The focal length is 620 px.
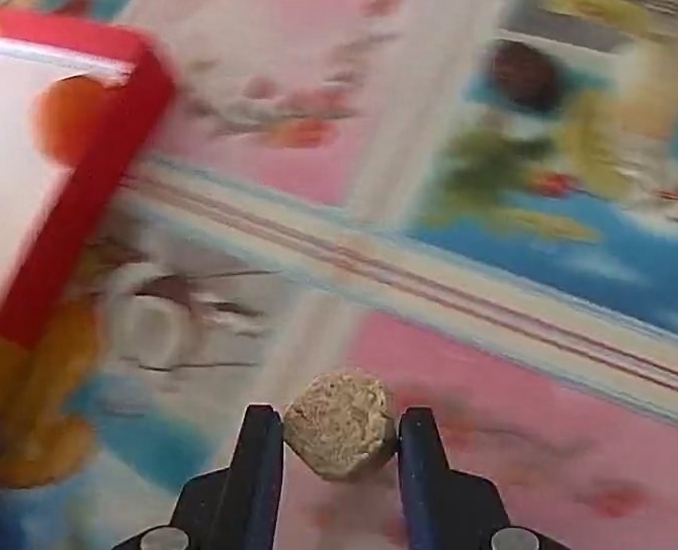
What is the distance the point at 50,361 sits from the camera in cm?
19.0

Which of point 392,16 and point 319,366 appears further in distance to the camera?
point 392,16

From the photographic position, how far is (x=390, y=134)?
0.188m

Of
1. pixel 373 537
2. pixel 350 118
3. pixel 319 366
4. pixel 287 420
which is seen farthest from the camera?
pixel 350 118

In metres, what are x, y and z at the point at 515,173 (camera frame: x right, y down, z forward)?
(0.051, -0.029, 0.172)

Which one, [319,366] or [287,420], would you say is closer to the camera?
[287,420]

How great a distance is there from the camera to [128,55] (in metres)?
0.211

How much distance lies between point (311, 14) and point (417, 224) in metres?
0.099

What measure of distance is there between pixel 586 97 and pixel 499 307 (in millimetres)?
73

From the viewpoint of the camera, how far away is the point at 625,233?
0.515ft

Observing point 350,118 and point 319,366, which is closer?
point 319,366

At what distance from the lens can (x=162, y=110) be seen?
0.707ft

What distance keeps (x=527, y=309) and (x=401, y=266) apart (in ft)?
0.120

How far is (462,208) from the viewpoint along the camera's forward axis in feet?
0.566

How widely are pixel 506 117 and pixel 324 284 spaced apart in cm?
7.4

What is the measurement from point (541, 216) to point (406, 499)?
9.6 cm

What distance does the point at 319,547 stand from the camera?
147 mm

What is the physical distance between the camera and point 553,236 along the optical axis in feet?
0.533

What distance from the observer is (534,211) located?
0.546ft

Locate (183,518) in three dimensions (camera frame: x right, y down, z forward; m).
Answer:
(-0.023, 0.037, 0.087)

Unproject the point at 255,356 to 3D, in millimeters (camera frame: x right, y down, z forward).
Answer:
(-23, 23, 172)

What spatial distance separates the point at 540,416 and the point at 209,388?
9.0cm

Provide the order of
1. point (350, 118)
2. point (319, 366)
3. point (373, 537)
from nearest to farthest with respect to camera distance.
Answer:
1. point (373, 537)
2. point (319, 366)
3. point (350, 118)
